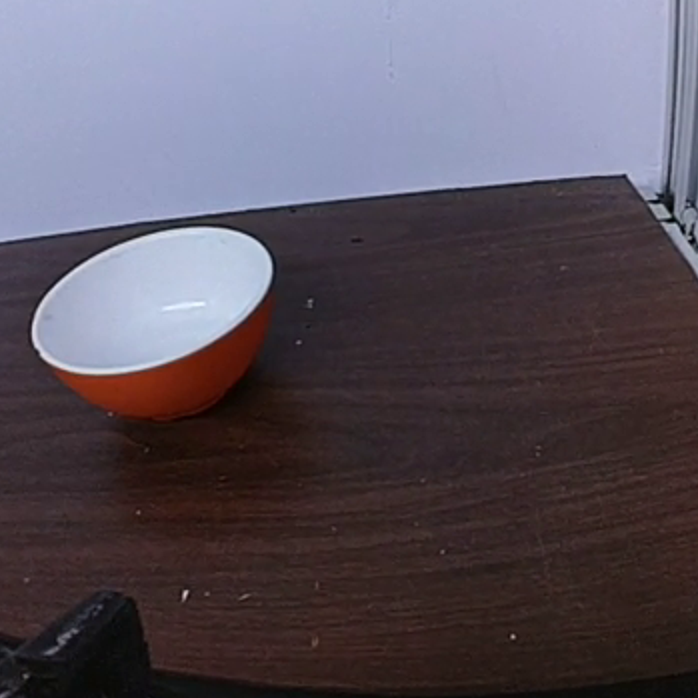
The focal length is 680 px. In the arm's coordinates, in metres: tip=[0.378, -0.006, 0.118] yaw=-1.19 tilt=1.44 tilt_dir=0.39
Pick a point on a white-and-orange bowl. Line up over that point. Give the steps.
White-and-orange bowl: pixel (155, 325)
Going straight down, the gripper lands: below the image
Error right in the image ≈ -0.143 m
Error up in the image ≈ 0.216 m
Image right, in the arm's axes = (cos(yaw), sin(yaw)) = (cos(-1.19), sin(-1.19)) = (0.372, -0.928)
Image up, in the arm's axes = (-sin(yaw), cos(yaw)) = (0.928, 0.372)
Move = error right × image right + error up × image up = -0.143 × (0.372, -0.928) + 0.216 × (0.928, 0.372) = (0.147, 0.213) m
Target = tip + move = (0.378, -0.006) + (0.147, 0.213) = (0.525, 0.207) m
Length of the move = √(0.147² + 0.213²) = 0.259 m
Lined up before the move (within 0.02 m)? 0.259 ≥ 0.02, so no
